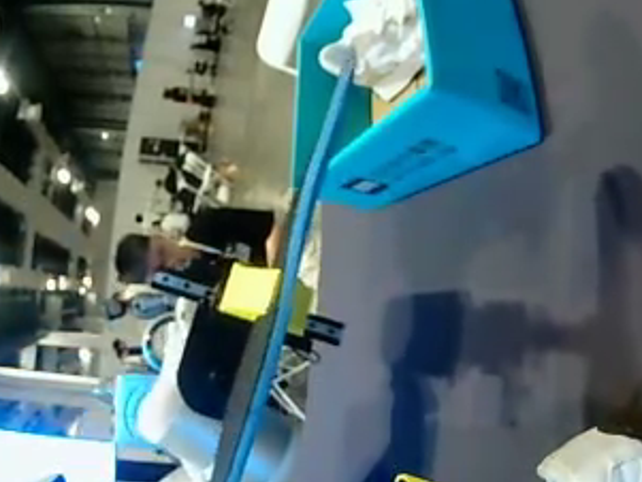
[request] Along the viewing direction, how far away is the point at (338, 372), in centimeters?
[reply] 77.8 cm
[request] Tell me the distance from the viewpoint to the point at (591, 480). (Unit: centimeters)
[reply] 19.1 cm
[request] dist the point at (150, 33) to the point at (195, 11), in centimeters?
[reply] 83.5 cm
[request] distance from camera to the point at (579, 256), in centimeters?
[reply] 35.2 cm
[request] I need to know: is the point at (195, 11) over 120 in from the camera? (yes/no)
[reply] yes
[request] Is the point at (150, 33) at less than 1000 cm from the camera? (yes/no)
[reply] yes
